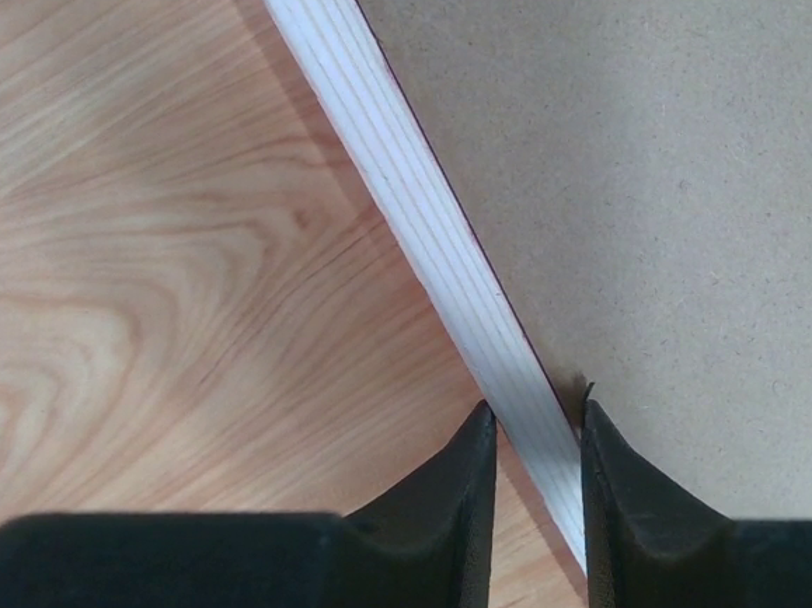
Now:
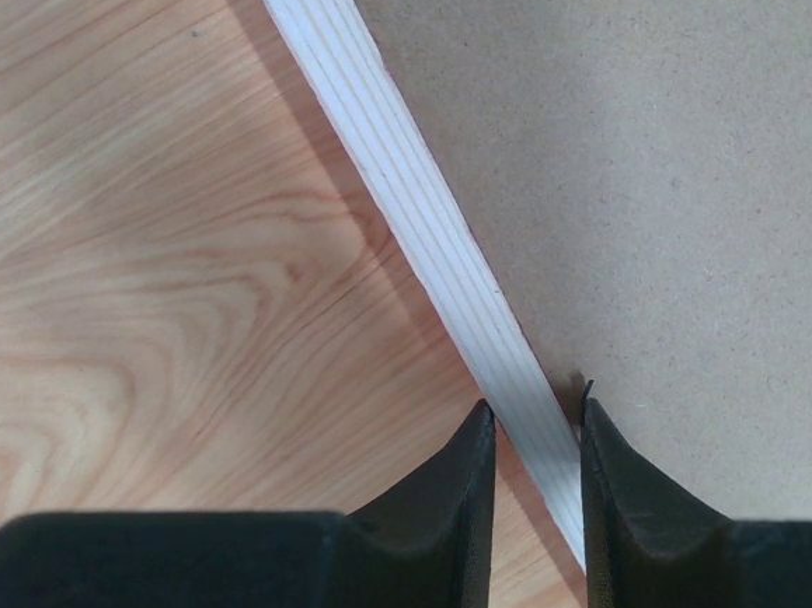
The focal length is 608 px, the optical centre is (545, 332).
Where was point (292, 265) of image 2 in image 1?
[300, 212]
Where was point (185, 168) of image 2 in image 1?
[192, 107]
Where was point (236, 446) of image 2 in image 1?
[240, 395]
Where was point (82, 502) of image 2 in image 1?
[87, 445]
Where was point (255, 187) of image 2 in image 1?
[263, 129]
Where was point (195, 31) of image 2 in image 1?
out of view
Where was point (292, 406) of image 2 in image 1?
[297, 357]
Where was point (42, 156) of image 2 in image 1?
[48, 89]
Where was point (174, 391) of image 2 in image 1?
[179, 337]
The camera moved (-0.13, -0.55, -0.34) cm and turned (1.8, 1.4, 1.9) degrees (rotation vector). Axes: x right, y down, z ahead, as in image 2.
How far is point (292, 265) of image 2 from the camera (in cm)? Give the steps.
In image 1: (300, 212)
Lens distortion: small
Without the rotation = (300, 212) rotated by (-1.8, -1.4, -1.9) degrees = (280, 239)
Shift in y = 239 - 265 = -26 px
Pixels from centre = 239 - 332 = -93 px
Depth = (focal length * move down - pixels from centre * move ahead) / shift = (608 * (-0.55) - (-93) * (-0.34)) / (-26) = (-334.4 - 31.62) / (-26) = -366.02 / (-26) = 14.1 cm
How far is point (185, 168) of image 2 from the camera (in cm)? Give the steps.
In image 1: (192, 107)
Lens distortion: small
Without the rotation = (192, 107) rotated by (-1.8, -1.4, -1.9) degrees = (169, 137)
Shift in y = 137 - 168 = -31 px
Pixels from centre = 137 - 332 = -195 px
Depth = (focal length * move down - pixels from centre * move ahead) / shift = (608 * (-0.55) - (-195) * (-0.34)) / (-31) = (-334.4 - 66.3) / (-31) = -400.7 / (-31) = 12.9 cm
